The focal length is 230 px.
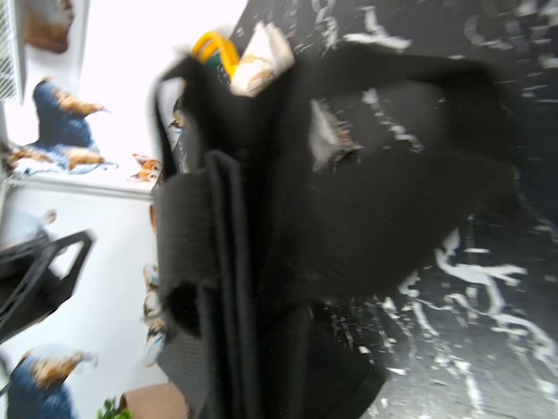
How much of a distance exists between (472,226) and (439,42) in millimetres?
153

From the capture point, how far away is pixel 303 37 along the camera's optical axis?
34.7 centimetres

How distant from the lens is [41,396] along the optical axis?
47.2 centimetres

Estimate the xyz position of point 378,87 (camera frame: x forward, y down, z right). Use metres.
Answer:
(0.251, -0.114, 0.098)

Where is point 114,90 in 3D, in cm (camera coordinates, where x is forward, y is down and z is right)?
(50.9, -26.0, -38.8)

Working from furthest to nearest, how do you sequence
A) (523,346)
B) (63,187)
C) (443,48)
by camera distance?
1. (63,187)
2. (443,48)
3. (523,346)

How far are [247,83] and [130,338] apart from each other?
716 millimetres

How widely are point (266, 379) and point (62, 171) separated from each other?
85.4 cm

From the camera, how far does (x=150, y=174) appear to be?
76.0cm

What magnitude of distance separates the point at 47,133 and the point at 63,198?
0.698 feet

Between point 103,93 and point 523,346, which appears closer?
point 523,346

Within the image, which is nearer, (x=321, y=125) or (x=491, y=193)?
(x=491, y=193)

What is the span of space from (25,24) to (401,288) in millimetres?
680

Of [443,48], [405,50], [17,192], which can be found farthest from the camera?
[17,192]

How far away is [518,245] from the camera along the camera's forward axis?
0.184 metres

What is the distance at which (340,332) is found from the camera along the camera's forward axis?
26.9cm

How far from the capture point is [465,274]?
0.664 ft

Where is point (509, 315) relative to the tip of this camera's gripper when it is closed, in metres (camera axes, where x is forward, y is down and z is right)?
(0.091, 0.017, 0.170)

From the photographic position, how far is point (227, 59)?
396 mm

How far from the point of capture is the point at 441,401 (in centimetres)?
20.5

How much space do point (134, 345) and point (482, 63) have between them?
2.847 ft

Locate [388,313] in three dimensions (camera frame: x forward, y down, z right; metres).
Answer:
(0.238, 0.093, 0.103)

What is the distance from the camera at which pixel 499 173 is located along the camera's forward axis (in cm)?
19.2

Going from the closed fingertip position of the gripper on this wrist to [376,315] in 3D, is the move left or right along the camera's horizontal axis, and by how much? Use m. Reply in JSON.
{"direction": "right", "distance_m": 0.106}

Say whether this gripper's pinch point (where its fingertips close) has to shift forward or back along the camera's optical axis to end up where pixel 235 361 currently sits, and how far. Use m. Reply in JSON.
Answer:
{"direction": "back", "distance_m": 0.041}

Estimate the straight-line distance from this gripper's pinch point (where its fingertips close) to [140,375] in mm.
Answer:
759

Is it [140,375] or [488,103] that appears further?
[140,375]
